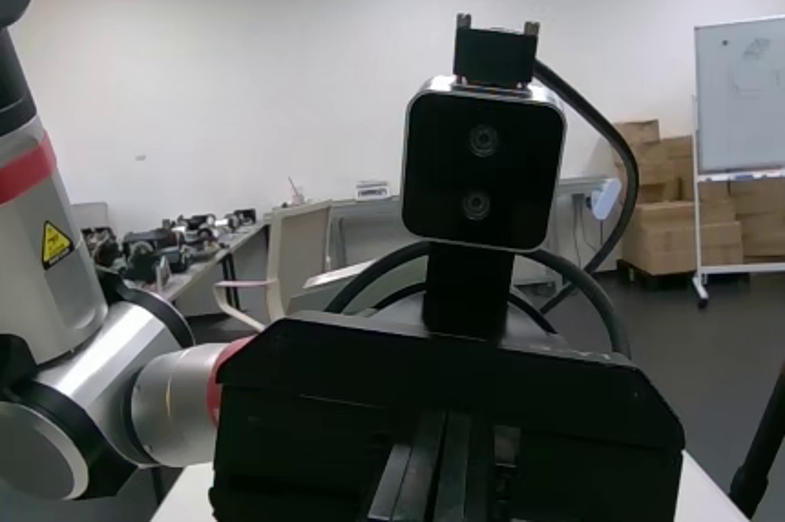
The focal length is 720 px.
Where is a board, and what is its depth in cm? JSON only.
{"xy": [753, 95], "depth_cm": 428.3}
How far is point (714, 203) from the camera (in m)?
4.575
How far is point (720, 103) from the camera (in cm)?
433.2
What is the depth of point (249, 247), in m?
4.339
